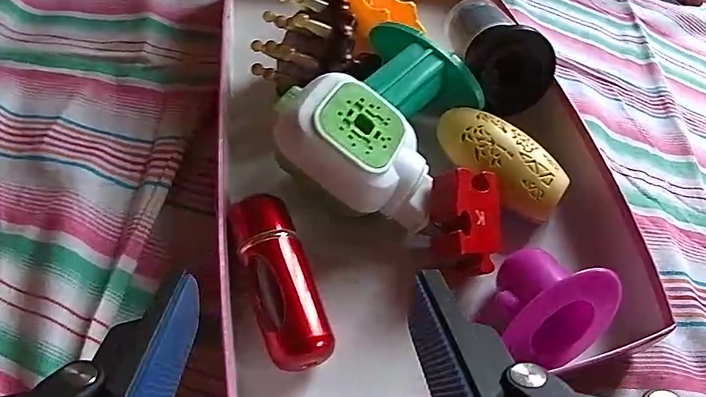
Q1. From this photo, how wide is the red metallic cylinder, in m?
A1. 0.025

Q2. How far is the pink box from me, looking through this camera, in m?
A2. 0.206

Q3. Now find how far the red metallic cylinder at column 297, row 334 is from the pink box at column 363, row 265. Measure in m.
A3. 0.053

